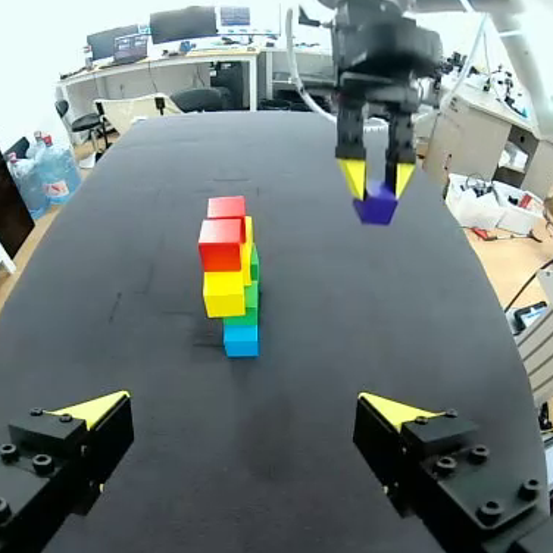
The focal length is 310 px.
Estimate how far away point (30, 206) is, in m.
1.68
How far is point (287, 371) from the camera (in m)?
0.28
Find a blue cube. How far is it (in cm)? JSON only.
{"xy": [238, 336], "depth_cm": 27.3}
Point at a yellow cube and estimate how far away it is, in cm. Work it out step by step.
Location: (222, 289)
Endpoints: (222, 273), (225, 317)
Span in pixels = sqrt((225 - 222)^2 + (317 - 273)^2) = 44 px
True span ≈ 3.5 cm
Distance = focal length * true span / span in pixels = 310 * 3.5 / 44 = 24.7 cm
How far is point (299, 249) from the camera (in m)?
0.39
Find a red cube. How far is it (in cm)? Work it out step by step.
Location: (219, 237)
Endpoints: (221, 219), (221, 271)
Span in pixels = 271 - 219 = 52 px
True span ≈ 4.0 cm
Distance = focal length * true span / span in pixels = 310 * 4.0 / 52 = 23.8 cm
